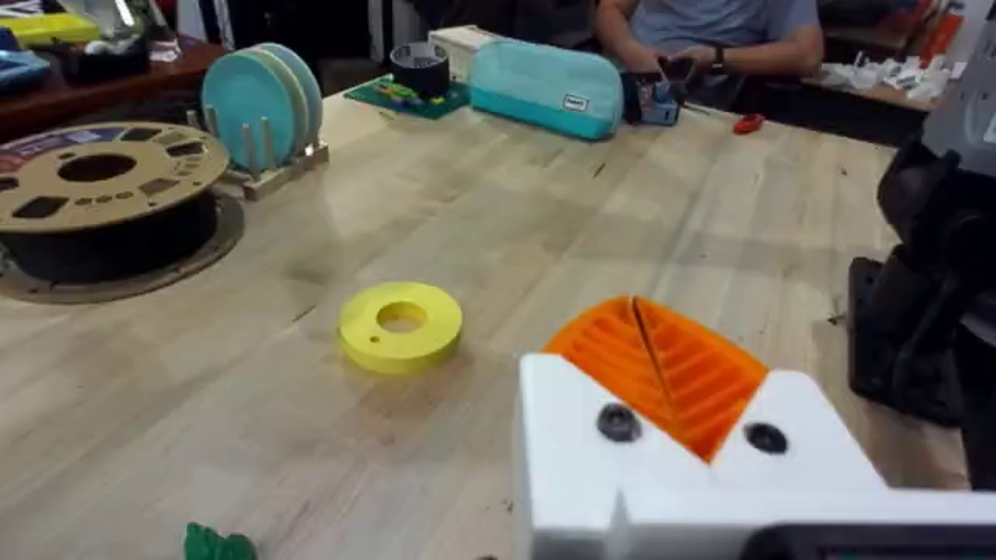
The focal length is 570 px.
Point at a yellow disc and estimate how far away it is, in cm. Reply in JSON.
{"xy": [402, 316], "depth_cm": 43.2}
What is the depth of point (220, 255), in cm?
48.8
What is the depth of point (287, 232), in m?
0.528
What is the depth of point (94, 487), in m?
0.307
